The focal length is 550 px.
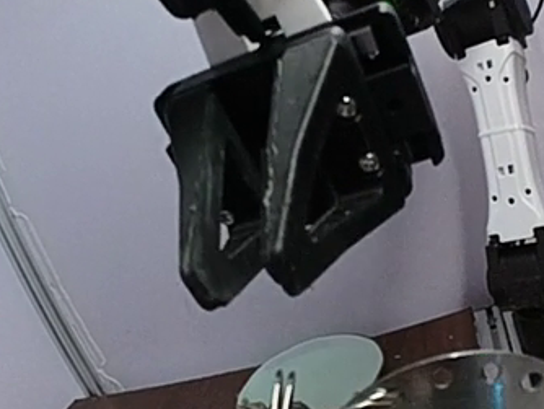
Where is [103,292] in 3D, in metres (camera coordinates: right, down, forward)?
(-0.289, 0.154, 0.906)

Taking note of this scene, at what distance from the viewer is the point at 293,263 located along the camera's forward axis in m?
0.136

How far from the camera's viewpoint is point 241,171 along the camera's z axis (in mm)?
188

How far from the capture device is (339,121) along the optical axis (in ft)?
0.570

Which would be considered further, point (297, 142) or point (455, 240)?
point (455, 240)

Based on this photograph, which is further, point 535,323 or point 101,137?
point 101,137

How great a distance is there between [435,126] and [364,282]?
1.908 ft

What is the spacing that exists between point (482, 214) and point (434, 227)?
6.8 centimetres

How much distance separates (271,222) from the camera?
137 mm

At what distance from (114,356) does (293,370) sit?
1.288 ft

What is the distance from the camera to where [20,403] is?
80.9 cm

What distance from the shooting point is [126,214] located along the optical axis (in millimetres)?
844

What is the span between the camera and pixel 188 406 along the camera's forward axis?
76.2 centimetres

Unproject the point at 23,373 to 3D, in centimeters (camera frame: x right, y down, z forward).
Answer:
(-42.0, 29.4, 84.2)

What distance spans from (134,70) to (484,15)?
50.0 centimetres

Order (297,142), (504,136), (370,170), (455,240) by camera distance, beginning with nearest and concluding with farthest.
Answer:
(297,142) → (370,170) → (504,136) → (455,240)

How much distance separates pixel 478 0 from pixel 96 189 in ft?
2.069

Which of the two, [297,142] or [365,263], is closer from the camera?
[297,142]

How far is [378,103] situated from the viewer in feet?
0.649

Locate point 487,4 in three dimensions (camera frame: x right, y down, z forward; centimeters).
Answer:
(20.1, -18.3, 45.8)

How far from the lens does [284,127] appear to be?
0.510 ft

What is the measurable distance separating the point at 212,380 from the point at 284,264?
726 mm

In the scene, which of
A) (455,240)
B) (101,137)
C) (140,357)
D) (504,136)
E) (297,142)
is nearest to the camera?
(297,142)
